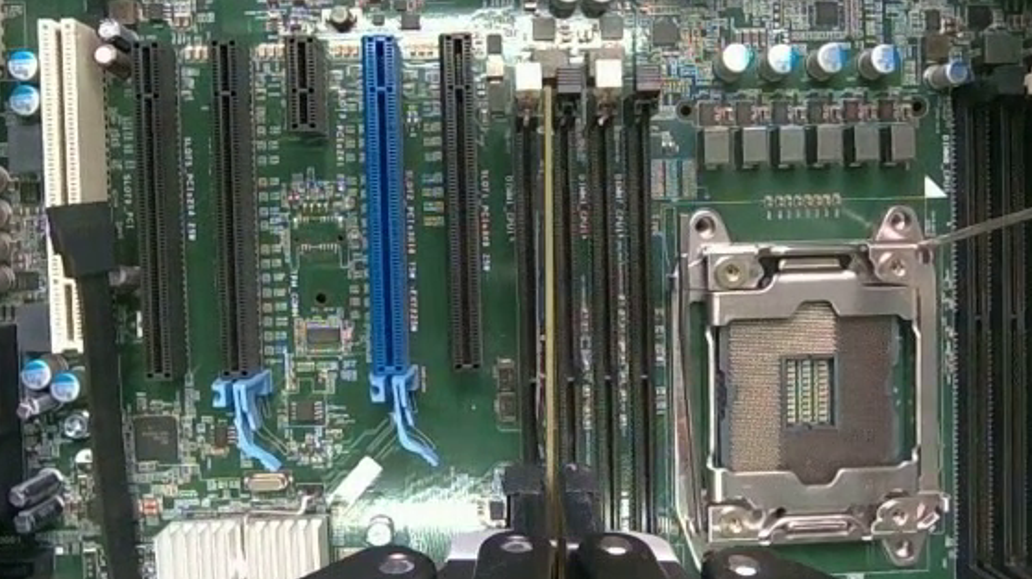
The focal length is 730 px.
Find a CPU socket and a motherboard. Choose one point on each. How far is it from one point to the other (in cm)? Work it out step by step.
CPU socket: at (816, 448), depth ≈ 20.4 cm
Motherboard: at (483, 189), depth ≈ 20.2 cm
Difference in the image plane ≈ 11.9 cm
Depth difference = 20.4 - 20.2 = 0.2 cm
Total distance = sqrt(difference in the image plane^2 + depth difference^2) = sqrt(11.9^2 + 0.2^2) = 11.9 cm
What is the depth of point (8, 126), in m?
0.198
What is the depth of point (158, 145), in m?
0.197
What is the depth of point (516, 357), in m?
0.204
